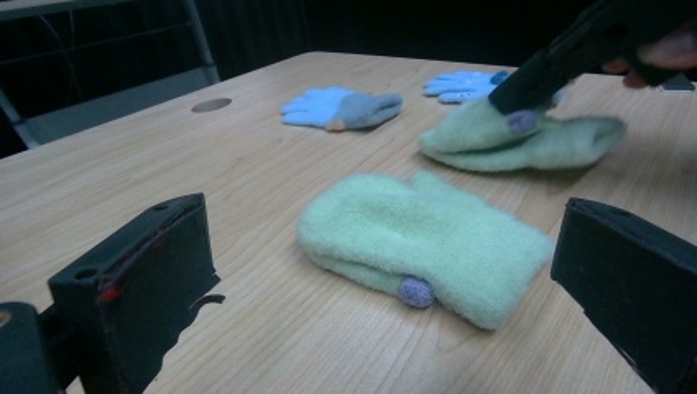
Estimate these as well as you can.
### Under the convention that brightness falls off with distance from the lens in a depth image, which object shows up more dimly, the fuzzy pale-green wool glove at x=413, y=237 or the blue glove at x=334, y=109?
The blue glove

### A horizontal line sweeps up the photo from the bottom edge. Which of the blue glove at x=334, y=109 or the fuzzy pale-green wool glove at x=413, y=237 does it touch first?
The fuzzy pale-green wool glove

